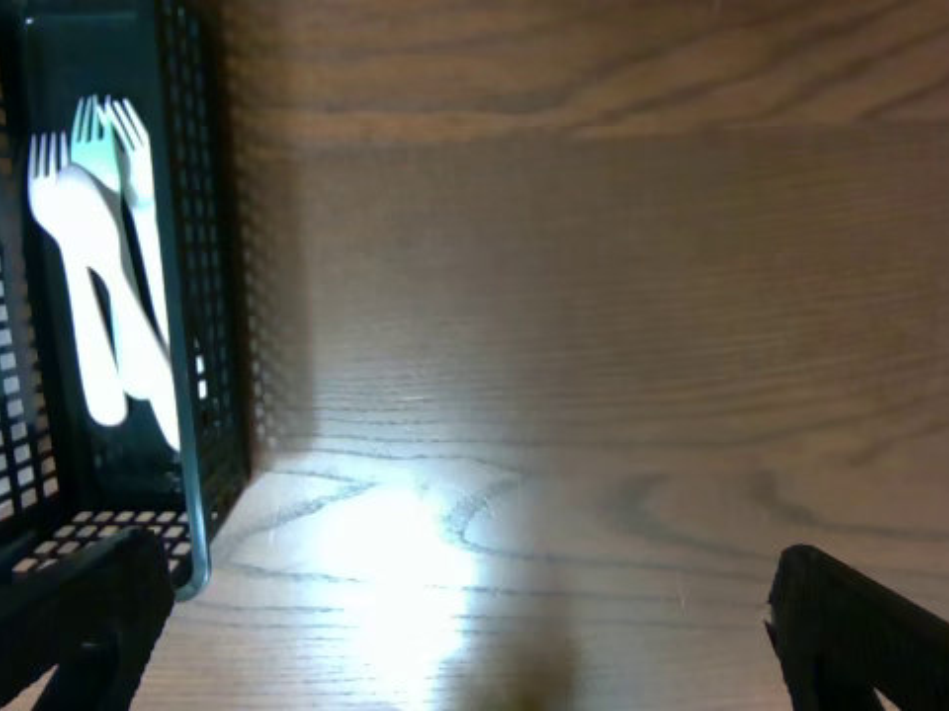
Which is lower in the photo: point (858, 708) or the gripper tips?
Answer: point (858, 708)
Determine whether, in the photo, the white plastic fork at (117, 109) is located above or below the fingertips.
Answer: above
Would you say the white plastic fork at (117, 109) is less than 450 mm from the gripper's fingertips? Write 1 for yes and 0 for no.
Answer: 1
